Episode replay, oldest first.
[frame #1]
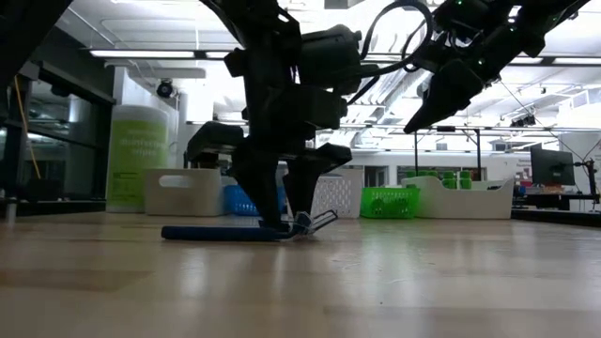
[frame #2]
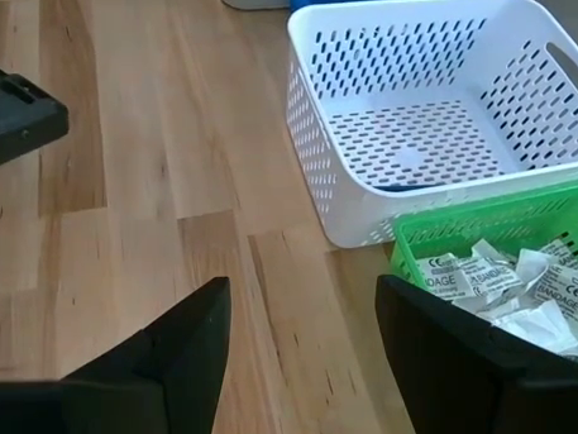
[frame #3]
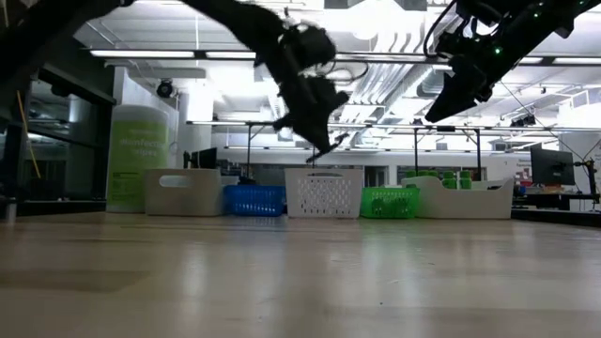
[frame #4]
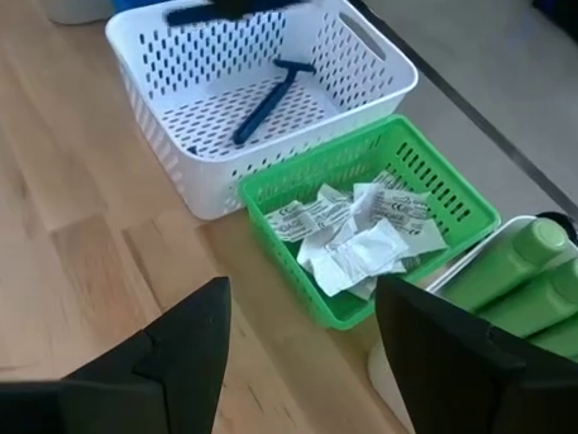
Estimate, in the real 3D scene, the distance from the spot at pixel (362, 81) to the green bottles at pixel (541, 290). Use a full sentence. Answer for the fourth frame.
Measured point to point, the spot at pixel (362, 81) and the green bottles at pixel (541, 290) are 21.4 centimeters apart.
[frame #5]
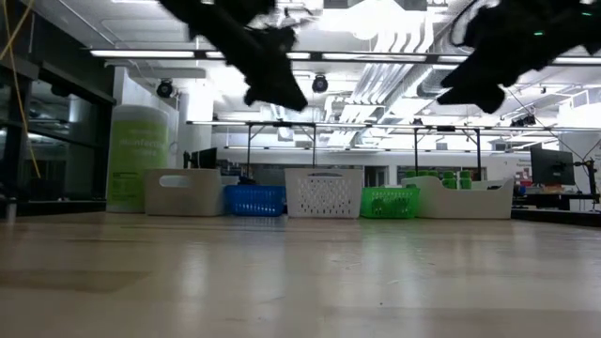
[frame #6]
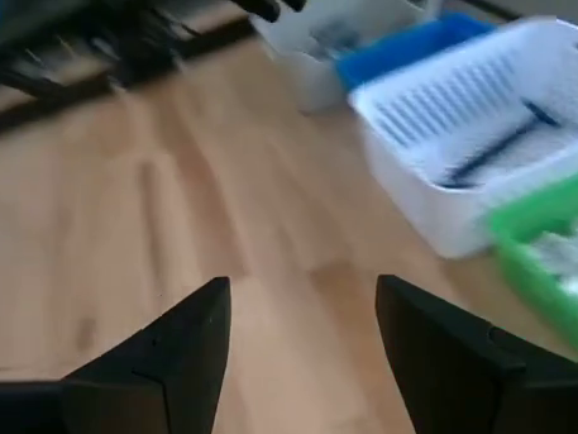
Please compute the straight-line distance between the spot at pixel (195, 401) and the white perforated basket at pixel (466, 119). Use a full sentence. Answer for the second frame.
Going straight from the spot at pixel (195, 401) to the white perforated basket at pixel (466, 119) covers 34.9 centimeters.
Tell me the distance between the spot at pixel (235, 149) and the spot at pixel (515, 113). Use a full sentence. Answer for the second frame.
The 3D distance between the spot at pixel (235, 149) and the spot at pixel (515, 113) comes to 22.4 centimeters.
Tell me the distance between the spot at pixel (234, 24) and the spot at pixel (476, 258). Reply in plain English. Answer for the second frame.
Straight-line distance, the spot at pixel (234, 24) to the spot at pixel (476, 258): 28.9 centimeters.
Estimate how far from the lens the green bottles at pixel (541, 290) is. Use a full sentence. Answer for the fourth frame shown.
Seen from the camera, the green bottles at pixel (541, 290) lie at a depth of 24.1 centimeters.
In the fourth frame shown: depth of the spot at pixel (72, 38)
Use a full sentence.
Looking through the camera, the spot at pixel (72, 38) is about 37.9 centimeters away.
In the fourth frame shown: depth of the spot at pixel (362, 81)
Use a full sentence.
The camera sees the spot at pixel (362, 81) at a depth of 35.7 centimeters.
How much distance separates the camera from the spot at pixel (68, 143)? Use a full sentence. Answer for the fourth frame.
The z-distance from the camera to the spot at pixel (68, 143) is 32.0 centimeters.
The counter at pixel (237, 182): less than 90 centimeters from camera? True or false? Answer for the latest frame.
true
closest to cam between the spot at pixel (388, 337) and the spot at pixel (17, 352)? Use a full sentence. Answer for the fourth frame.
When the spot at pixel (388, 337) and the spot at pixel (17, 352) are compared by distance to the camera, the closer is the spot at pixel (388, 337).
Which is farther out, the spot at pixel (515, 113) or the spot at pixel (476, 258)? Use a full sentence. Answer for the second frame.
Of the pair the spot at pixel (515, 113) and the spot at pixel (476, 258), the one farther out is the spot at pixel (515, 113).
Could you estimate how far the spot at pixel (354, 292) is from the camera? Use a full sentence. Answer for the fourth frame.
The spot at pixel (354, 292) lies at roughly 28.6 centimeters from the camera.
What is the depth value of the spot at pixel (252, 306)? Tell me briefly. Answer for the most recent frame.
The spot at pixel (252, 306) sits 33.2 centimeters from the camera.
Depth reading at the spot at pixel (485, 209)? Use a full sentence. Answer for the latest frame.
Seen from the camera, the spot at pixel (485, 209) lies at a depth of 27.0 centimeters.
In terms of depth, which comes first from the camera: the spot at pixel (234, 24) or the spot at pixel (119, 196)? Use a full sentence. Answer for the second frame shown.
Weighing the spot at pixel (234, 24) against the spot at pixel (119, 196) for camera distance, the nearer is the spot at pixel (119, 196).
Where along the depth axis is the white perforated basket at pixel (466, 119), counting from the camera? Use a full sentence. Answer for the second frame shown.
The white perforated basket at pixel (466, 119) lies at roughly 35.5 centimeters from the camera.
